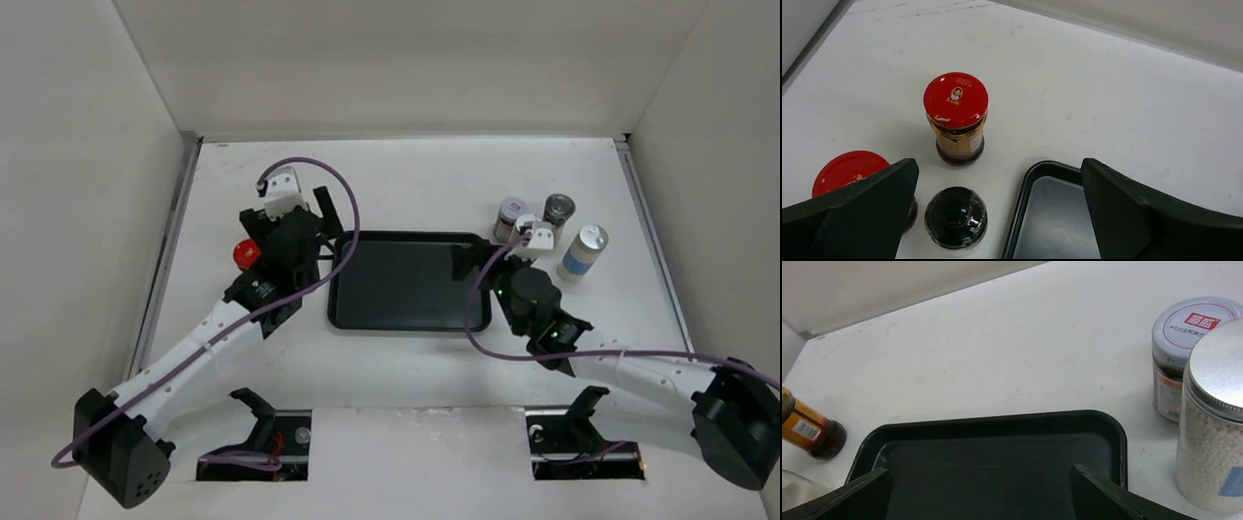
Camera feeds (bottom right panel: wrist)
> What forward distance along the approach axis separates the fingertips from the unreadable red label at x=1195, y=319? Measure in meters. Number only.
0.129
